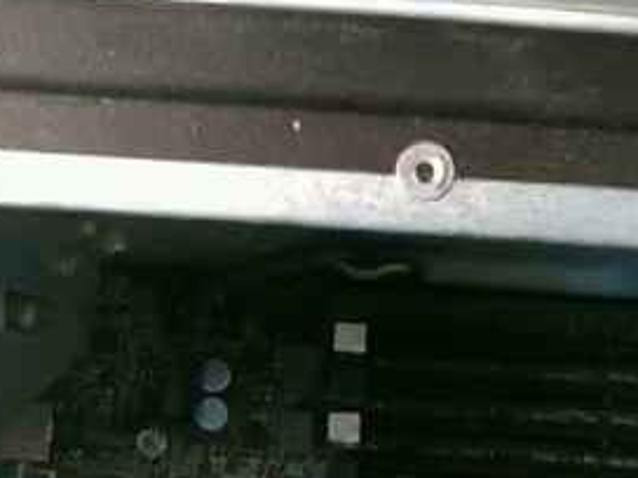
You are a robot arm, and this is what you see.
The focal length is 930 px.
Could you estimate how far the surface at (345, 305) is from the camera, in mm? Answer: 226 mm
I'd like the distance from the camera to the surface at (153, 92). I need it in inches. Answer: 3.2 in
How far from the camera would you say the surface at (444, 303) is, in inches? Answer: 8.9 in
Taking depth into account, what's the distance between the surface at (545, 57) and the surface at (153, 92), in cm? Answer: 3.4 cm
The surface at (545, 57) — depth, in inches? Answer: 3.2 in
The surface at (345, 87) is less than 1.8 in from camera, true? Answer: no
